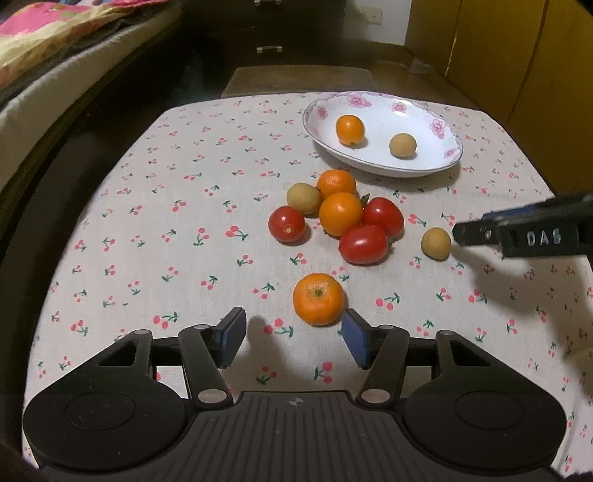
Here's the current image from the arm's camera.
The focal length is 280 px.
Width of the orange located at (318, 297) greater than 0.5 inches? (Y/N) Y
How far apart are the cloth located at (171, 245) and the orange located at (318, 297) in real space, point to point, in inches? 5.2 inches
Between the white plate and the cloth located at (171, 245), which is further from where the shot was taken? the white plate
